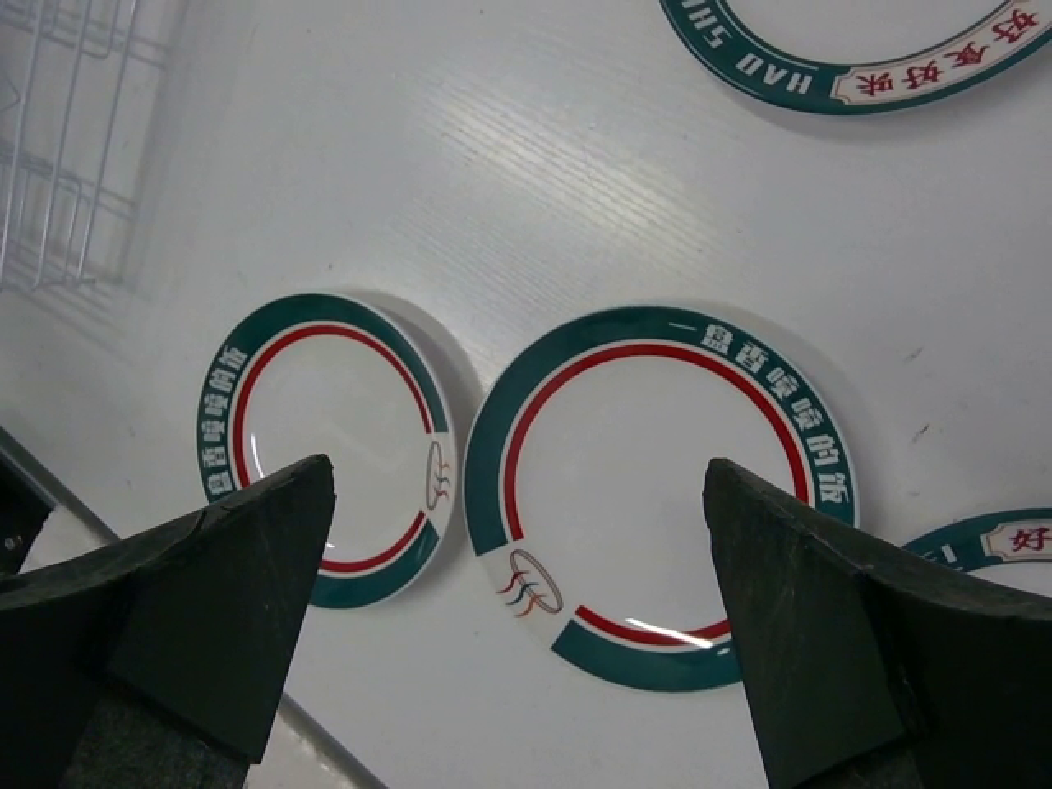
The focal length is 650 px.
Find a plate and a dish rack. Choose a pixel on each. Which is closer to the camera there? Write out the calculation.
Plate: pixel (597, 434), depth ≈ 34.5 cm
Dish rack: pixel (74, 56), depth ≈ 47.1 cm
Compare the depths: 34.5 < 47.1
Closer: plate
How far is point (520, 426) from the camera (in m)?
0.35
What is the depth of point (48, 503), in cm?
51.7
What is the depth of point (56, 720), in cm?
6.6
